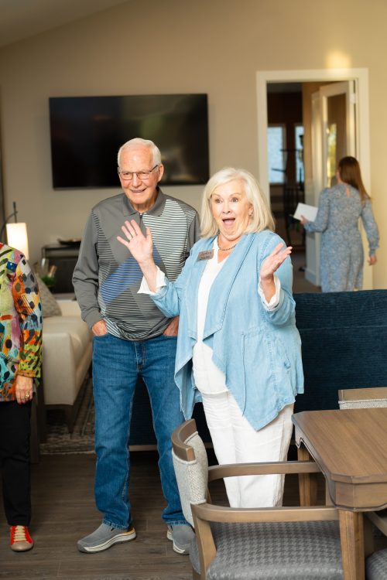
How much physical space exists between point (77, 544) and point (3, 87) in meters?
6.15

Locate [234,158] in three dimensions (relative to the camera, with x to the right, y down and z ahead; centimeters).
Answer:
(44, -140, 848)

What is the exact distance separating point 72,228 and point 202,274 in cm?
610

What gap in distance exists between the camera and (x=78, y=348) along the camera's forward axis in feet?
16.3

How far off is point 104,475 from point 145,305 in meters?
0.71

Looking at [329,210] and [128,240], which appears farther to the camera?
[329,210]

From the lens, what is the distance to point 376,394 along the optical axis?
2516mm

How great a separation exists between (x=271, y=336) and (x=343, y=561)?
29.1 inches

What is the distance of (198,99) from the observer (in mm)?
8273

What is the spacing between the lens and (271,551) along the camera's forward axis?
204cm

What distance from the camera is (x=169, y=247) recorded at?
2951 mm

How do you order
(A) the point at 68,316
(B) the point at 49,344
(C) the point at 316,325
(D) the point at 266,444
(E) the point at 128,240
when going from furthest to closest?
1. (A) the point at 68,316
2. (B) the point at 49,344
3. (C) the point at 316,325
4. (E) the point at 128,240
5. (D) the point at 266,444

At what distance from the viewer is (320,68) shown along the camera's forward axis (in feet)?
27.6

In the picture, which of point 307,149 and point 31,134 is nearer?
point 31,134

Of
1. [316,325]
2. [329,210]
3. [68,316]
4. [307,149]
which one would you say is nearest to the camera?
[316,325]

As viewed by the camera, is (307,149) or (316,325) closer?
(316,325)

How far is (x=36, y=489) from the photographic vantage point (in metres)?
3.87

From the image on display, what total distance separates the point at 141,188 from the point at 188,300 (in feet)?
1.71

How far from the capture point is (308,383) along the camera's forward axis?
3787mm

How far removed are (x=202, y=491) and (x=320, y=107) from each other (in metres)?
8.74

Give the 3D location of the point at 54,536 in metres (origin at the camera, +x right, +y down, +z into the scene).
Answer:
(-0.57, 1.02, 3.29)

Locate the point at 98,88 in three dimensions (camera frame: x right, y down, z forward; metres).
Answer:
(-0.99, -2.10, 8.31)

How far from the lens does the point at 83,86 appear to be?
8.30m
